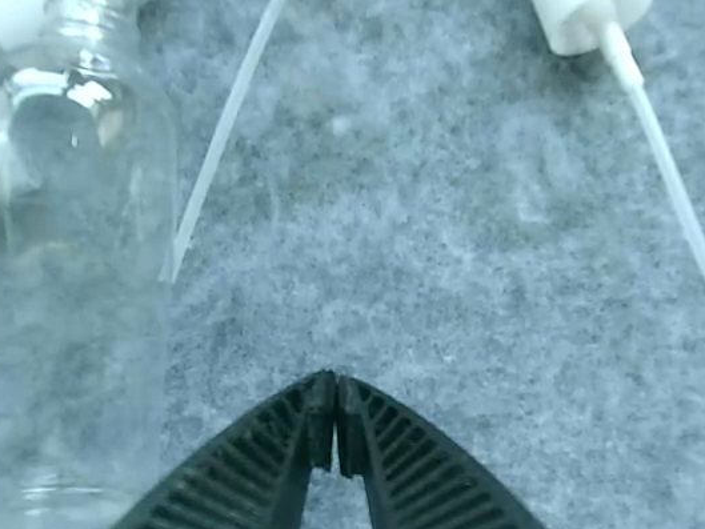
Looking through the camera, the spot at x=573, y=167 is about 136 mm away.
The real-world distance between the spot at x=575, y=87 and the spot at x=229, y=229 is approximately 87 mm.
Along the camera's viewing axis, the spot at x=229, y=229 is 142 mm out.
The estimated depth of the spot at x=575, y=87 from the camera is 139 mm.
